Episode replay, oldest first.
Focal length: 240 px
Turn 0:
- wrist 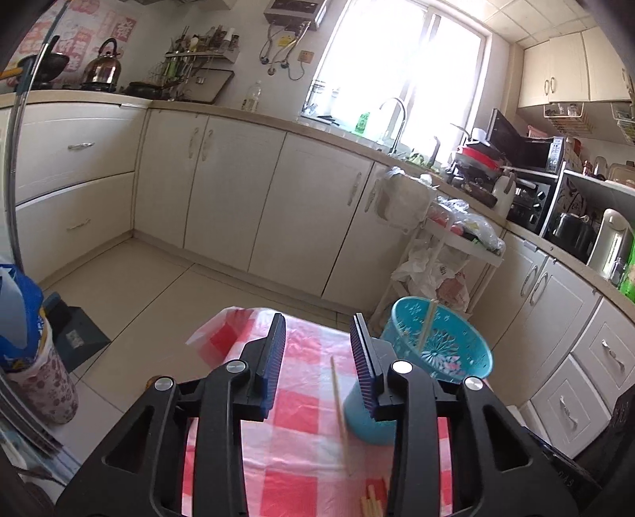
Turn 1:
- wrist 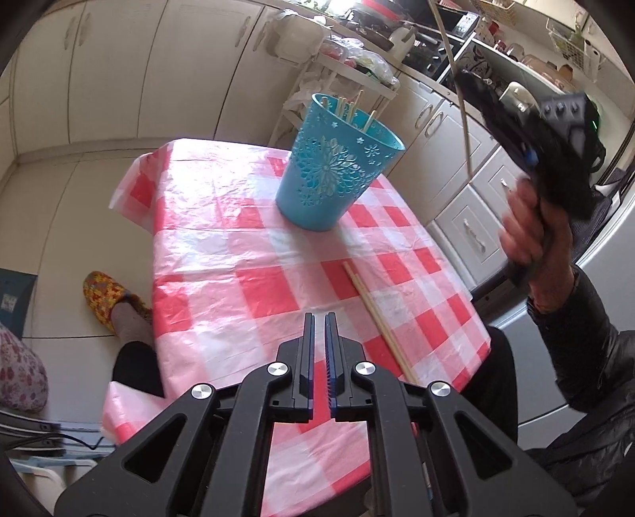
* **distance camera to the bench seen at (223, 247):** 0.251 m
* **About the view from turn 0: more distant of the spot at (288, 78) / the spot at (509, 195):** The spot at (288, 78)
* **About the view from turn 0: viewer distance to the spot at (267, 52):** 1.118 m
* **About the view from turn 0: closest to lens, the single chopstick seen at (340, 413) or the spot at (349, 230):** The single chopstick seen at (340, 413)
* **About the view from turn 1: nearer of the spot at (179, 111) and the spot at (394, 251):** The spot at (394, 251)
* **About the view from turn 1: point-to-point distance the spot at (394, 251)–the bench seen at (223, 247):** 0.281 m
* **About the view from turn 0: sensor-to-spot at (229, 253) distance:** 1.112 m
